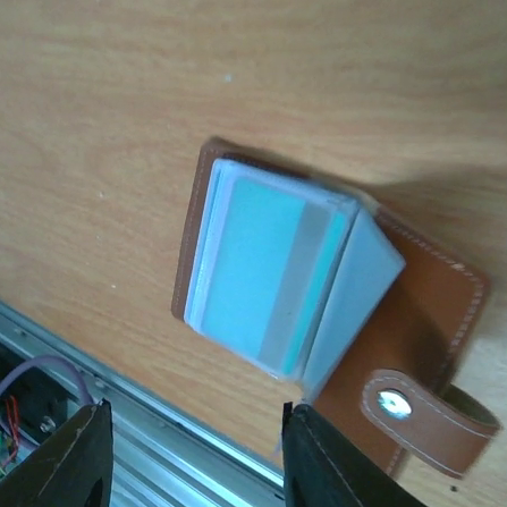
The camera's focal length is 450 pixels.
[request] If a pan meant to centre the card holder at (x=390, y=397) went the right way but far too far, which edge of the view would the card holder at (x=390, y=397) drift toward, left or right? Answer in JSON.
[reply] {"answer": "left"}
[request] To set a sponge in the same half of the image as the part of the card holder at (x=390, y=397), should the robot put it in the left or right half? Answer in JSON.
[reply] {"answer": "right"}
